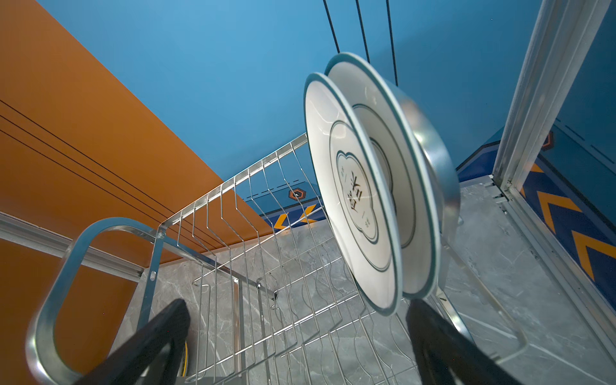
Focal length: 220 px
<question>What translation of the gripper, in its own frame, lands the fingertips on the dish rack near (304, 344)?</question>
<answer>Right by 0.5 centimeters, down by 37.2 centimeters, forward by 19.8 centimeters.</answer>
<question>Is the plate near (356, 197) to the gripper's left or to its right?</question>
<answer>Right.</answer>
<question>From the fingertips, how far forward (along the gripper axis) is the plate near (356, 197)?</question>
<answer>Approximately 8.6 centimeters.</answer>
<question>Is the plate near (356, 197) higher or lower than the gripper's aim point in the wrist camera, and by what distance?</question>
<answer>Up by 0.7 centimeters.</answer>
